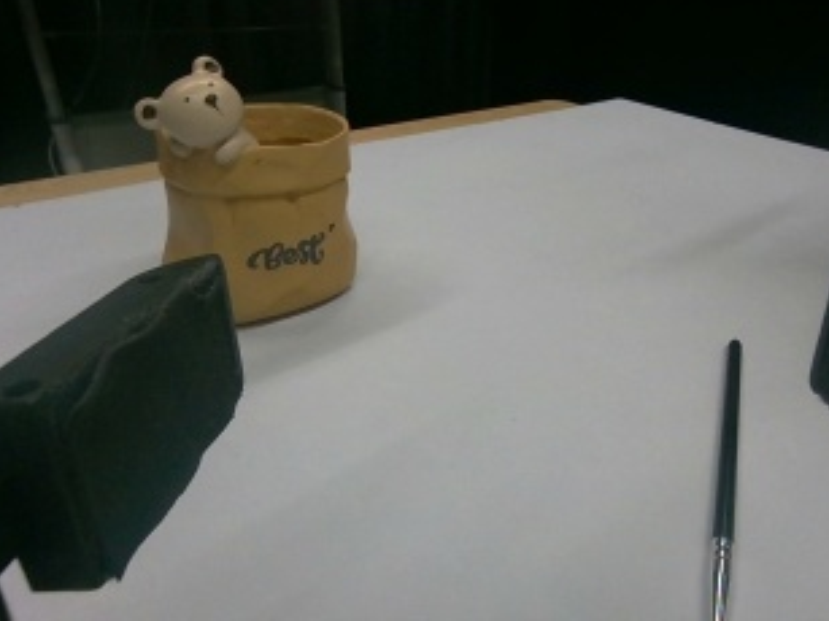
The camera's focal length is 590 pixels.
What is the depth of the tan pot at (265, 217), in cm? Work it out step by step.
Real size ≈ 9.5 cm
Opposite edges: (234, 86), (281, 316)
Size in pixels = √((281 − 234)² + (316 − 86)²) = 235 px
Distance from the camera = focal length × real size ÷ size in pixels = 590 × 9.5 ÷ 235 = 23.9 cm
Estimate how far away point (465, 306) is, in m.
0.279
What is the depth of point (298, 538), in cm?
16.5
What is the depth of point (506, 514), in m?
0.177
